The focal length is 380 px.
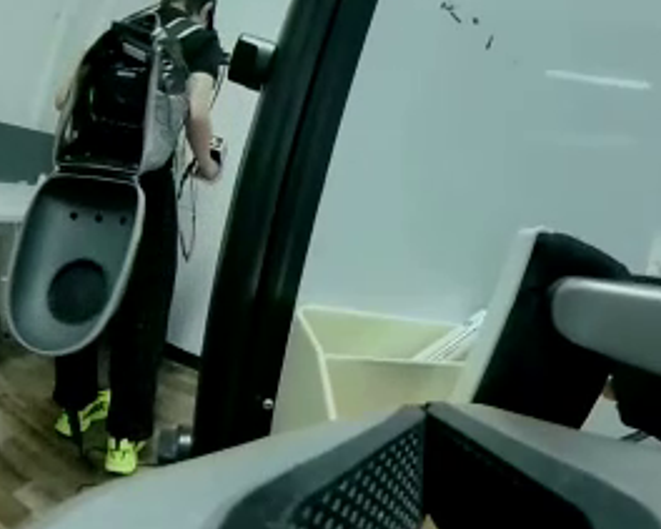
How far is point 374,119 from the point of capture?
186 mm

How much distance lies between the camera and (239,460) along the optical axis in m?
0.084

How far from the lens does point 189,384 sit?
1.940 meters

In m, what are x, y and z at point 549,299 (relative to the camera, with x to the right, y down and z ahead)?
(0.085, 0.015, 0.131)

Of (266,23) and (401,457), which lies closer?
(401,457)

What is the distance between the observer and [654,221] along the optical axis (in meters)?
0.286

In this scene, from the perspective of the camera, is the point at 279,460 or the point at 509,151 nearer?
the point at 279,460

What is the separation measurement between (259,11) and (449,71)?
1.787 m

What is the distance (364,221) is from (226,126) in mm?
1713

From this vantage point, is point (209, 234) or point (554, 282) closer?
point (554, 282)

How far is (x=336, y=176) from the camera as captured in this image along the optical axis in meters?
0.188

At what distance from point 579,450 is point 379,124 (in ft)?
0.553

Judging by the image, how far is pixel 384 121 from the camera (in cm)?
18.7

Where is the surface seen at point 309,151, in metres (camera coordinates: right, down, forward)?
(-0.011, -0.054, 0.177)

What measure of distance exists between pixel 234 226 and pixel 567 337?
0.489ft

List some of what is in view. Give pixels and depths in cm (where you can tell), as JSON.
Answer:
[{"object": "box", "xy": [354, 347]}, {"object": "held eraser", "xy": [527, 342], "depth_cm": 13.7}]

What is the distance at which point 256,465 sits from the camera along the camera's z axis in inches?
3.19

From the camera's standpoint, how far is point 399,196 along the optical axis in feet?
0.657
